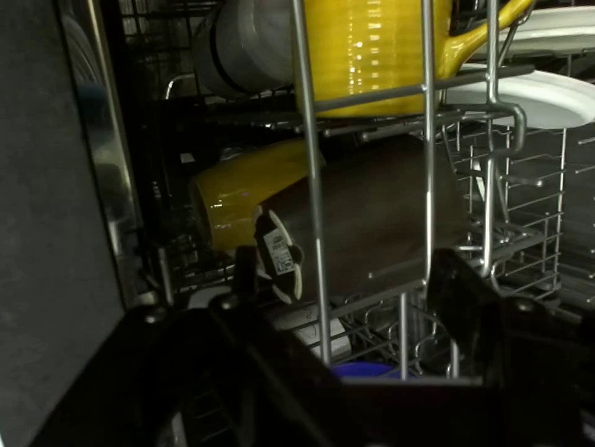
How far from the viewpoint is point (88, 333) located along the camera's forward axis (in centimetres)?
12.3

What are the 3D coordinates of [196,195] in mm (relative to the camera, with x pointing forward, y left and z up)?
(367, 83, 23)

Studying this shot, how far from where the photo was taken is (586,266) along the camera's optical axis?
0.618 meters

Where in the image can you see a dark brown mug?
[380, 211]

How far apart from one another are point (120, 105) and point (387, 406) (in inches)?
5.54

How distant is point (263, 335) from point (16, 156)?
2.89 inches

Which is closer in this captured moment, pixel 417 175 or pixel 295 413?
pixel 295 413

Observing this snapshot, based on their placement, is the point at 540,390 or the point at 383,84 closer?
the point at 540,390

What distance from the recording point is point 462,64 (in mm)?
241

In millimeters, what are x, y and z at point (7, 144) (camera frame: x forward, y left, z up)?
(104, 70, 19)

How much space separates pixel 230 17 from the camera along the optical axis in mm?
339

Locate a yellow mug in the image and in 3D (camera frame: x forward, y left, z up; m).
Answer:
[375,61], at (0.223, -0.037, 0.078)

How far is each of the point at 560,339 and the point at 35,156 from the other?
133 millimetres

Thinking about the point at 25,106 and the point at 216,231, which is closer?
the point at 25,106

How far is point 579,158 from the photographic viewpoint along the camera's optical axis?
0.587 m

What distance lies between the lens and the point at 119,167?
0.555 ft

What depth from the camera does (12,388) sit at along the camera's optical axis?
0.115 m

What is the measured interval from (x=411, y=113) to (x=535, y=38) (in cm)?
30.0

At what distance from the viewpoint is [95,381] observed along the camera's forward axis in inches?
3.47
